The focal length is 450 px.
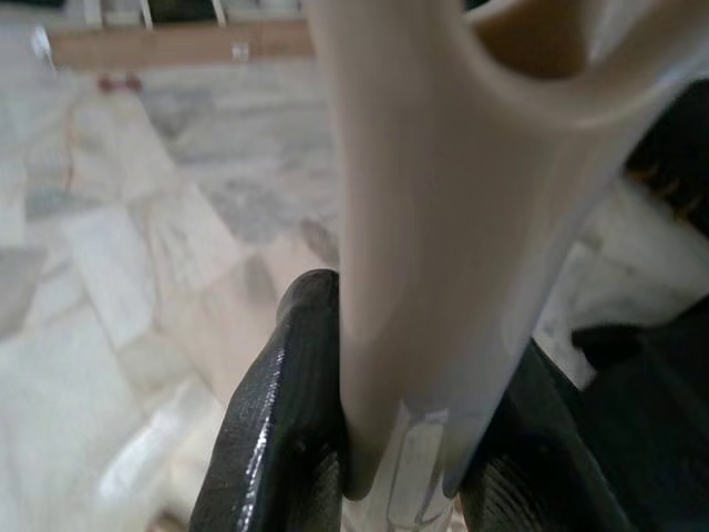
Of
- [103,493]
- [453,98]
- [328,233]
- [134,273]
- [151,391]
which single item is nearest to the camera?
[453,98]

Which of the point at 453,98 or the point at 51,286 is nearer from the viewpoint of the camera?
the point at 453,98

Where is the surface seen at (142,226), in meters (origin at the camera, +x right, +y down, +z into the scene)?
(-0.479, -0.084, 0.995)

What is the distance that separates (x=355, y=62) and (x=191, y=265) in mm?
973

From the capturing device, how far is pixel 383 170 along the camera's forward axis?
0.160 feet

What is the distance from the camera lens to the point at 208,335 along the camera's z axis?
865 millimetres

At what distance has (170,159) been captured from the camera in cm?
113.6

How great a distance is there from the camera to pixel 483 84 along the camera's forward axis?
0.045 m

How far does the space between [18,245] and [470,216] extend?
1.128 meters

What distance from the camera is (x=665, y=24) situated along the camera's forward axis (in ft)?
0.172

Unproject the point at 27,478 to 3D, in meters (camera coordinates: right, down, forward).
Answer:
(-0.507, 0.326, 0.690)

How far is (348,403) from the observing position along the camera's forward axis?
61mm

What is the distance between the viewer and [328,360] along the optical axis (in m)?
0.065

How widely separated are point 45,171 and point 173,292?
475mm

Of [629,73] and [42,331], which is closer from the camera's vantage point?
[629,73]

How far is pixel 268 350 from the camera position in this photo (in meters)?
0.069

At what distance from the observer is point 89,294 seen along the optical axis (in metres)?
0.881

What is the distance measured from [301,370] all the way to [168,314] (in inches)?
35.35

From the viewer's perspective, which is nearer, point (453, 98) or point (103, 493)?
point (453, 98)

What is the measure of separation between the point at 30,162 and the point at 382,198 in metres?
1.300

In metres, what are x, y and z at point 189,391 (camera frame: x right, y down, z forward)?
(-0.299, 0.225, 0.796)

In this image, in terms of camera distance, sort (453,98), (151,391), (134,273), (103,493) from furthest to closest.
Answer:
(134,273) > (151,391) > (103,493) > (453,98)
